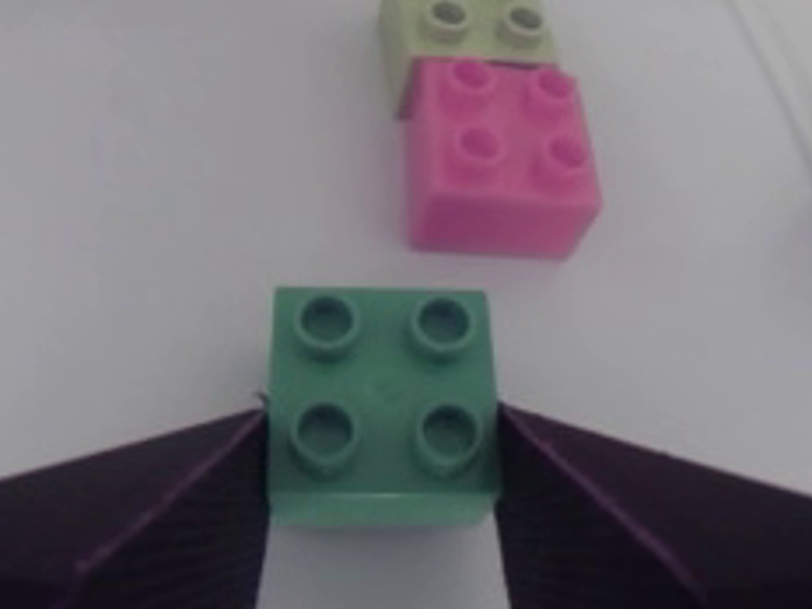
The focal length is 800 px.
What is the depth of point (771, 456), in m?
0.136
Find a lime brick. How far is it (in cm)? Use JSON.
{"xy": [463, 5], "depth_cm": 15.6}
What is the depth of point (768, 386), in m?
0.145
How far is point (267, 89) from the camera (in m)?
0.164
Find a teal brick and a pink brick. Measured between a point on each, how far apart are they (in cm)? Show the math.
Teal brick: at (386, 379), depth ≈ 10.6 cm
Pink brick: at (498, 155), depth ≈ 13.5 cm
Gap in the image plane ≈ 3.8 cm
Depth gap = 13.5 − 10.6 = 2.9 cm
Straight-line distance = √(gap in the image plane² + depth gap²) = √(3.8² + 2.9²) = 4.8 cm
